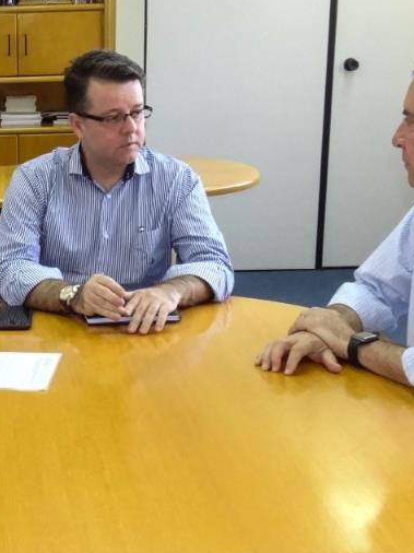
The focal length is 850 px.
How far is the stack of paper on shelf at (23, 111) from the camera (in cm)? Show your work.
Opposite edges: (0, 116), (41, 116)
Real span ≈ 25.5 cm
Span in pixels = 41 - 0 = 41 px
Distance = focal length · real span / span in pixels = 850 · 25.5 / 41 = 528.7 cm
